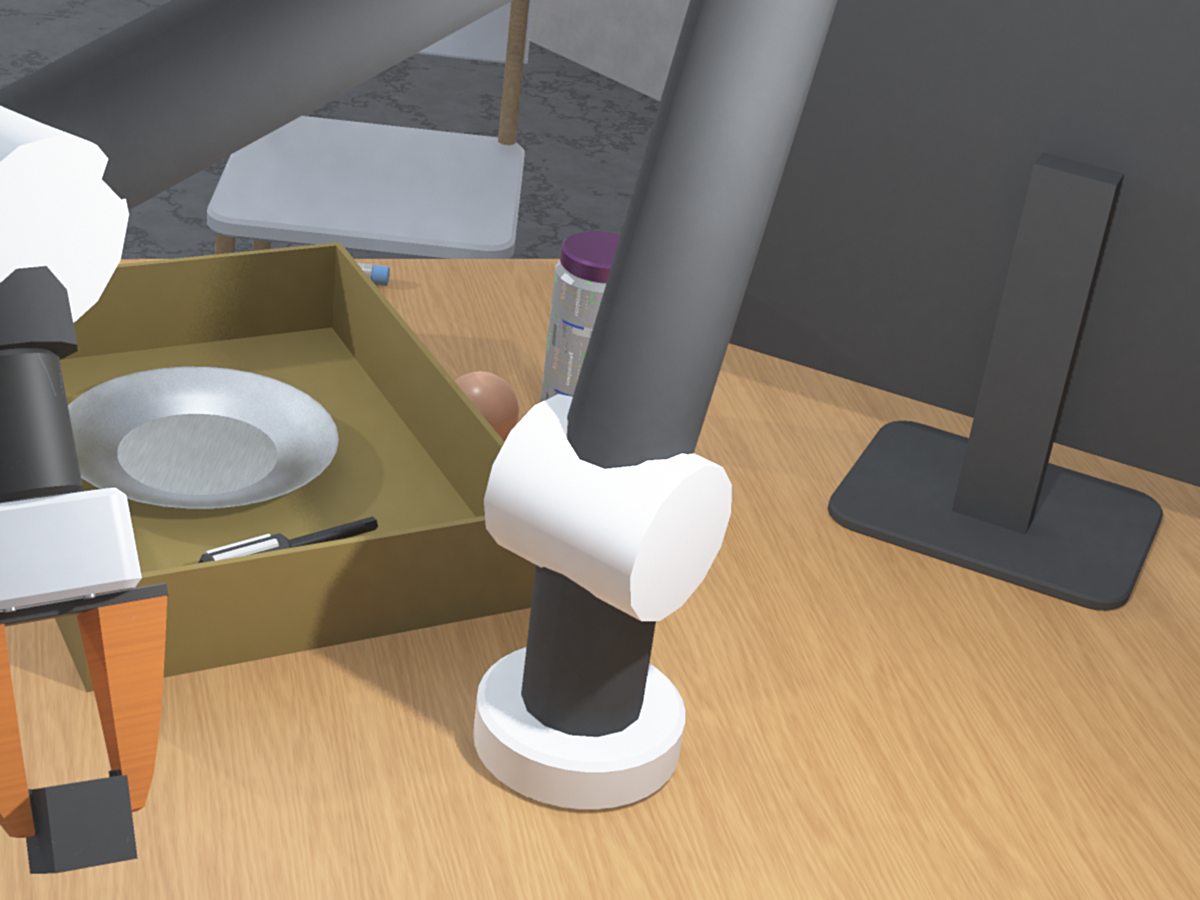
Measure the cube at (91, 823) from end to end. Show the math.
True span ≈ 3.8 cm
Edge pixels: (39, 831), (132, 818)
Span in the image = sqrt((132 - 39)^2 + (831 - 818)^2) = 94 px
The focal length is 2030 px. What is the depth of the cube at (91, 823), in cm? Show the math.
Distance from the camera = focal length * true span / span in the image = 2030 * 3.8 / 94 = 82.1 cm
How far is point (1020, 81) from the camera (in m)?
1.34
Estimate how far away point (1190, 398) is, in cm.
138.1
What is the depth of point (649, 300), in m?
1.05
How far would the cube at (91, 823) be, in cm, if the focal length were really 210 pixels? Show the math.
Distance from the camera = focal length * true span / span in the image = 210 * 3.8 / 94 = 8.5 cm
